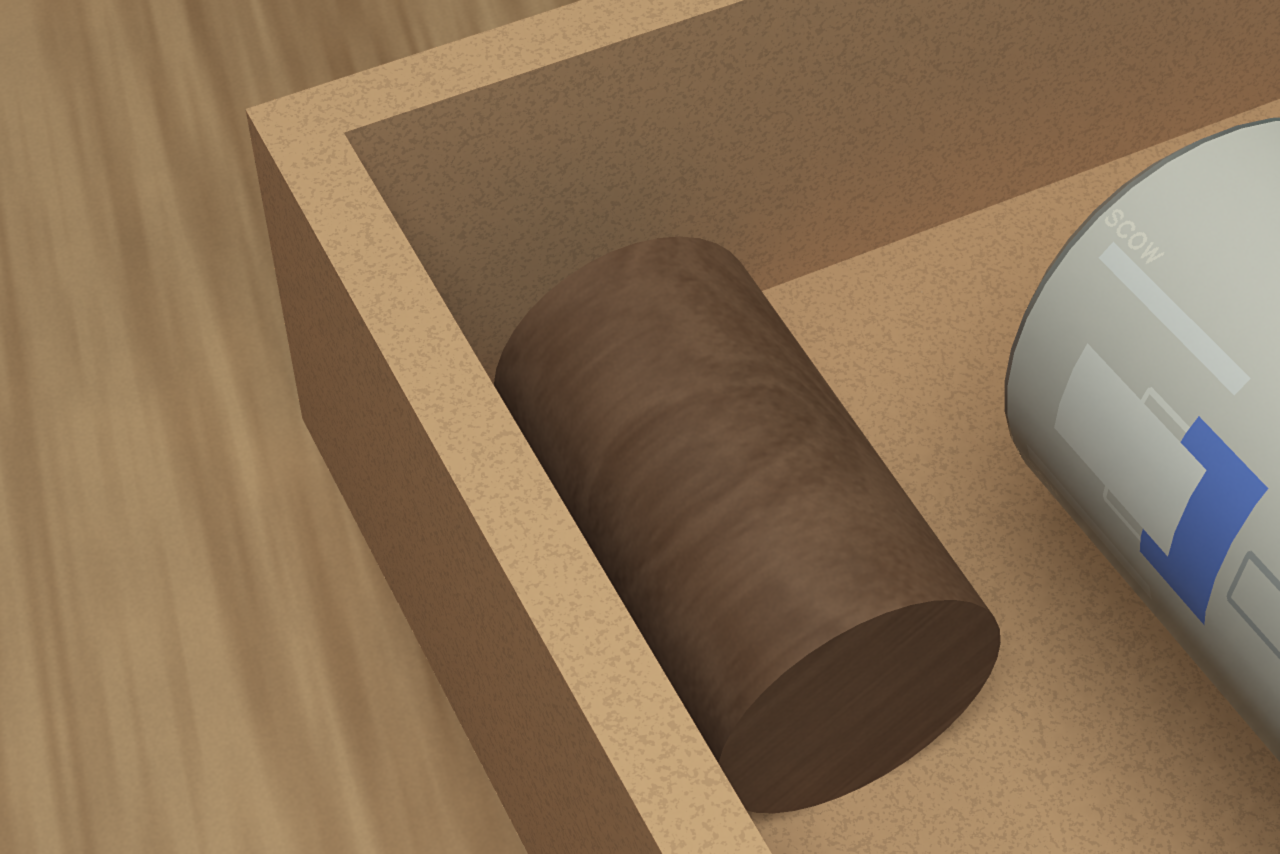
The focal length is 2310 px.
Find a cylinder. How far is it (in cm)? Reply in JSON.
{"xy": [745, 523], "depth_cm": 33.7}
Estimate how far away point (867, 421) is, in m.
0.409
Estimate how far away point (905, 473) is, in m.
0.402
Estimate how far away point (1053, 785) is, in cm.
36.3
